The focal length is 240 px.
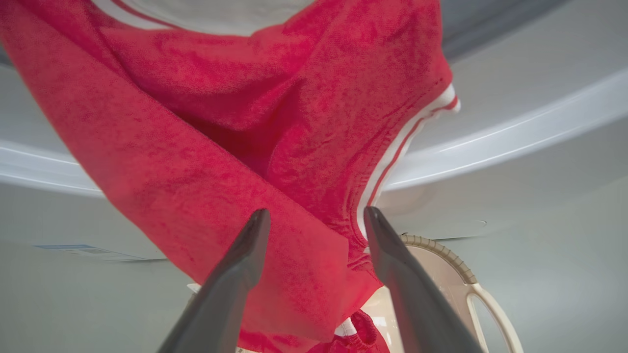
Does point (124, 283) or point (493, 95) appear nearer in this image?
point (493, 95)

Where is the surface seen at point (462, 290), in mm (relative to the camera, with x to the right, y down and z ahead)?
(128, 87, 204)

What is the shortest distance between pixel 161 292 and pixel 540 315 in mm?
514

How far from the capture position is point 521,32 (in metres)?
0.091

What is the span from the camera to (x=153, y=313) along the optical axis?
11.64 inches

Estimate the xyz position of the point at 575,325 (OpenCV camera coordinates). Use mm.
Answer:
(366, 188, 313)

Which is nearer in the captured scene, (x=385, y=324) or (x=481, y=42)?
(x=481, y=42)

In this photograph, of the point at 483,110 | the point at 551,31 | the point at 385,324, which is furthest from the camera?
the point at 385,324

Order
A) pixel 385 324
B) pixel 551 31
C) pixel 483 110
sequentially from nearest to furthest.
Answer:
1. pixel 551 31
2. pixel 483 110
3. pixel 385 324

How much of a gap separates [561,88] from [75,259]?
51.5 cm

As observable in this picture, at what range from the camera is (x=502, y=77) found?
0.109 metres

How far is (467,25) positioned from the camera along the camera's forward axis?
0.292 feet

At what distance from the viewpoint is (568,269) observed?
1.131 ft

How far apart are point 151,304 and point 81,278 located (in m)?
0.107

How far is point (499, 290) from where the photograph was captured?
328 millimetres

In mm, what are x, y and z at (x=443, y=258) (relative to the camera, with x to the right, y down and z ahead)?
(117, 61, 216)

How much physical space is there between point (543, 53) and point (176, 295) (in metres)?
0.398

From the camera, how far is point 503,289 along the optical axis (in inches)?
12.96

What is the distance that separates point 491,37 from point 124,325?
432 mm

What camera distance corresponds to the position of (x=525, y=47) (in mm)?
96

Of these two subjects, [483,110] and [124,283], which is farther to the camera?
[124,283]

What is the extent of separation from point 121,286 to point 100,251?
69 millimetres

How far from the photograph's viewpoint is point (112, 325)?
0.287 meters
